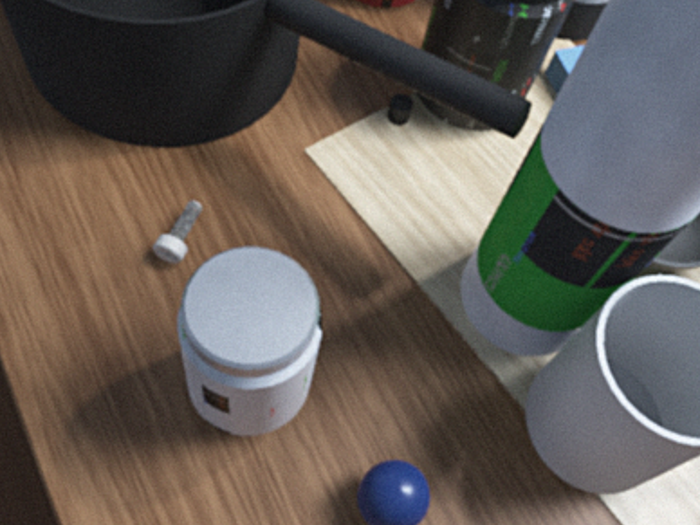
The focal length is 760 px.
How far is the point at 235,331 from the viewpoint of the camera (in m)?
0.354

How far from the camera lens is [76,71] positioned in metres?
0.470

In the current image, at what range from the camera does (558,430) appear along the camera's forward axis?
1.372ft

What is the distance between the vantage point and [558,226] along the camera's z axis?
0.367 metres

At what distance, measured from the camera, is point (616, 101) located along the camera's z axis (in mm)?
300

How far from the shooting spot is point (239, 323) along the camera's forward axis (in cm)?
35.6

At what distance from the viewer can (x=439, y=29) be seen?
0.508m

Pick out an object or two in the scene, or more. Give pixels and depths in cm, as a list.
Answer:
- jar (249, 338): 35.4 cm
- bolt (177, 235): 48.1 cm

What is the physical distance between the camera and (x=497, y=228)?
16.79 inches

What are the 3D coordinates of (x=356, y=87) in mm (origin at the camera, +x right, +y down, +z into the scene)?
(5, -132, 575)
